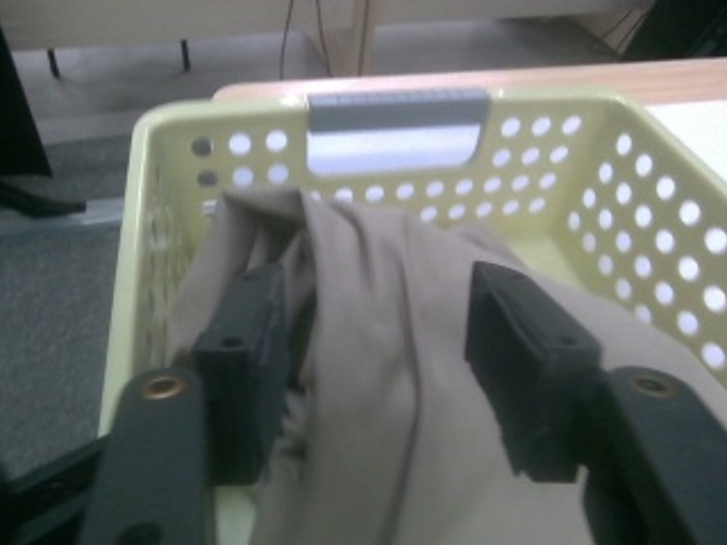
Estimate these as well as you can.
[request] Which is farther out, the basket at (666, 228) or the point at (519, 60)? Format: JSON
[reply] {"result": "point at (519, 60)"}
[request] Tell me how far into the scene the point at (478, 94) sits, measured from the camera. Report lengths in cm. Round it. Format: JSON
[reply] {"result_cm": 21}
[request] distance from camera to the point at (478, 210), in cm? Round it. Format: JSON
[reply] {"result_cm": 25}
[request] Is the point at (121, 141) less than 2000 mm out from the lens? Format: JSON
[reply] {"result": true}
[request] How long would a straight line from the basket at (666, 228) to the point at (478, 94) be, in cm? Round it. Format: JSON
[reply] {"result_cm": 9}
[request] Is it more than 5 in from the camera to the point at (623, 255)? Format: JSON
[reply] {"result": true}
